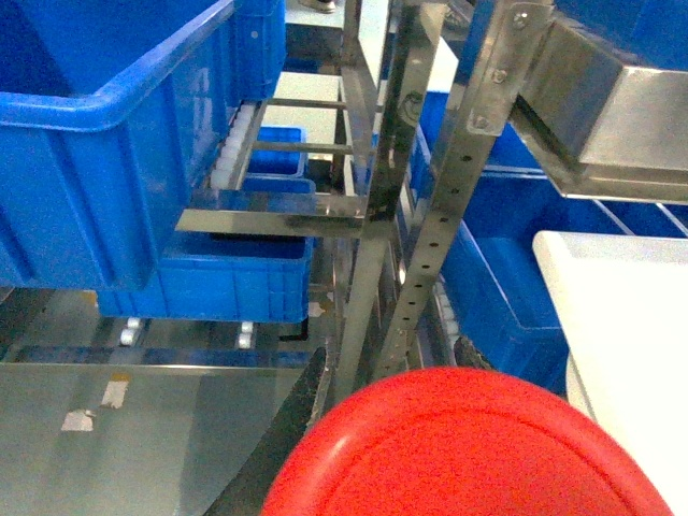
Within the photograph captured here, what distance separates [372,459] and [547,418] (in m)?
0.032

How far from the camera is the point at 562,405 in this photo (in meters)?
0.083

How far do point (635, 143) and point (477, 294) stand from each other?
0.420 metres

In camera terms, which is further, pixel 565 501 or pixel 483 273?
pixel 483 273

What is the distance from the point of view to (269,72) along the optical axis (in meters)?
0.745

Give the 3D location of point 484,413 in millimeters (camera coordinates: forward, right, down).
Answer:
(79, 24, 27)

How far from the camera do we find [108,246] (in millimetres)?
343

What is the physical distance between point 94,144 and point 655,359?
452mm

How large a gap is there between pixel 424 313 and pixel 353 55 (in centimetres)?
59.4

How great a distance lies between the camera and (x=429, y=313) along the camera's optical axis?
33.26 inches

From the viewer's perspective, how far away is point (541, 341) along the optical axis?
0.609m

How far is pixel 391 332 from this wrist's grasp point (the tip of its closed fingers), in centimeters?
67.6

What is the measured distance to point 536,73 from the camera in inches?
15.08

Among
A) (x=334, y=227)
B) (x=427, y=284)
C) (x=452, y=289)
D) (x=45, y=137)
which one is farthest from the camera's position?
(x=452, y=289)

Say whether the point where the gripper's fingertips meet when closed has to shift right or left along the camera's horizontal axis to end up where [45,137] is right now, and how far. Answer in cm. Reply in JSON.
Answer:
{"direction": "left", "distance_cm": 19.7}

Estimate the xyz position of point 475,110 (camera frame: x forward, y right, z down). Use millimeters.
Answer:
(442, 125, -163)

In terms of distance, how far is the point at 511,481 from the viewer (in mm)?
71

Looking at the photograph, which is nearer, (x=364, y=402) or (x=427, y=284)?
(x=364, y=402)

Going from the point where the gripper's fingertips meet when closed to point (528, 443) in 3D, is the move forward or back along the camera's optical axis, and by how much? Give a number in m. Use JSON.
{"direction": "back", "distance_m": 0.032}

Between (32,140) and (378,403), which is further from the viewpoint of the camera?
(32,140)

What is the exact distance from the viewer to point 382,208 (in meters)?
0.506

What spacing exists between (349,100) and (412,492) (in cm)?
85.5

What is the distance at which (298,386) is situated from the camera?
0.082m

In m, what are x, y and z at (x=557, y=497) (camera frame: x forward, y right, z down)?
(0.061, 0.029, 0.032)

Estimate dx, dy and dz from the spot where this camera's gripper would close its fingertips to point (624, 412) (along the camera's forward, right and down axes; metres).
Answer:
(0.217, 0.191, 0.083)

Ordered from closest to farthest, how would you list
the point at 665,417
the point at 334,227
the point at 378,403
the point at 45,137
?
1. the point at 378,403
2. the point at 45,137
3. the point at 665,417
4. the point at 334,227

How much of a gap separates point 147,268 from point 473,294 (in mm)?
523
